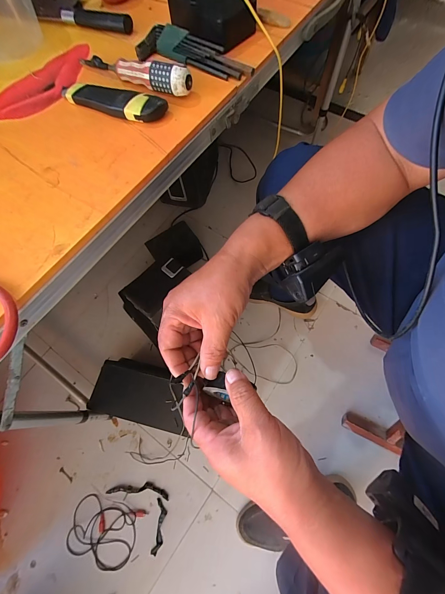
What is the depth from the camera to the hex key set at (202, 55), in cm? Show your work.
Edge pixels: (136, 45), (254, 72)
True span across the line of sight ≈ 17.6 cm
Span in the image = √((254 − 136)² + (72 − 45)²) = 121 px
Focal length ≈ 270 px
Distance = focal length × true span ÷ span in the image = 270 × 17.6 ÷ 121 = 39.3 cm
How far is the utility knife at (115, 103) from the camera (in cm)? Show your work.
Edge pixels: (62, 92), (166, 113)
True span across the line of sight ≈ 14.1 cm
Span in the image = √((166 − 62)² + (113 − 92)²) = 106 px
Distance = focal length × true span ÷ span in the image = 270 × 14.1 ÷ 106 = 35.9 cm
